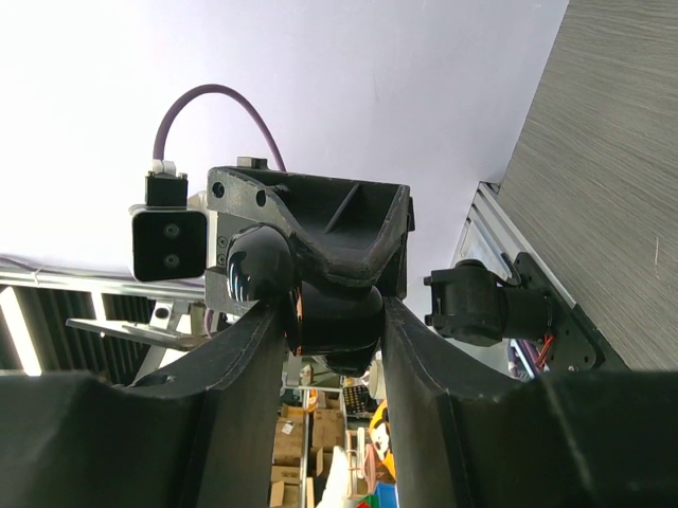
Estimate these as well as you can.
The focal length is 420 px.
Is the spot at (566, 283) nearer to the point the photo was taken from than the spot at (204, 206)? Reply YES or NO.
=> NO.
How far is the spot at (395, 115) from where the picture was taken? No need to be exact.
=> 669 mm.
Distance of the spot at (395, 115) relative to the spot at (414, 204)? No need to be exact.
=> 169 mm.
depth from camera for the spot at (414, 204)
No need to be exact.
=> 761 mm.
